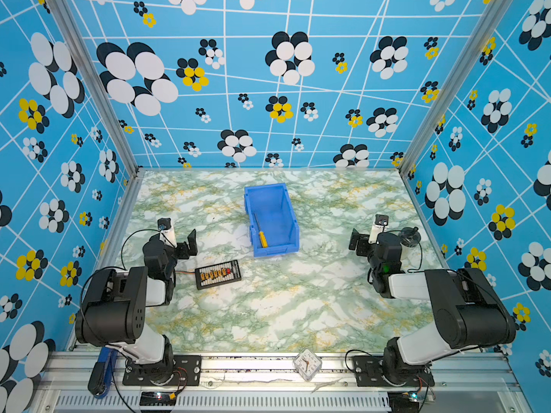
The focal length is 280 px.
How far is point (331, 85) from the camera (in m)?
0.980
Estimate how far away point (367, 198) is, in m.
1.126
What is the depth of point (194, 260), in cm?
95.9
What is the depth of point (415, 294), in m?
0.600
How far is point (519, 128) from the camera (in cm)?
73.4
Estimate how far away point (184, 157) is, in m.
1.221
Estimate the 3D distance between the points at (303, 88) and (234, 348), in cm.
85.4
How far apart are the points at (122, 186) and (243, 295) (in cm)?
70.5
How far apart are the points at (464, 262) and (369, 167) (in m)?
0.508
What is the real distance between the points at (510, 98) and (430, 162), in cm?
35.1
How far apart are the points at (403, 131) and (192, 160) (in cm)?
87.1
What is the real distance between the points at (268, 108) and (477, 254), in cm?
82.6
